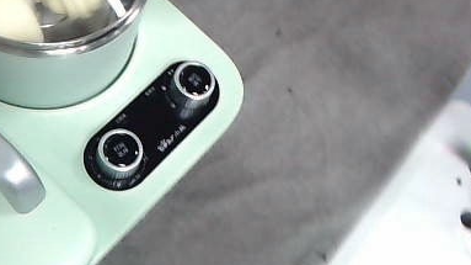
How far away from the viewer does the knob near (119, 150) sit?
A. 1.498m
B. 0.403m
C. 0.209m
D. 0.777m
B.
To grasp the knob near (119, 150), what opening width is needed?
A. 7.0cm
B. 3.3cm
B.
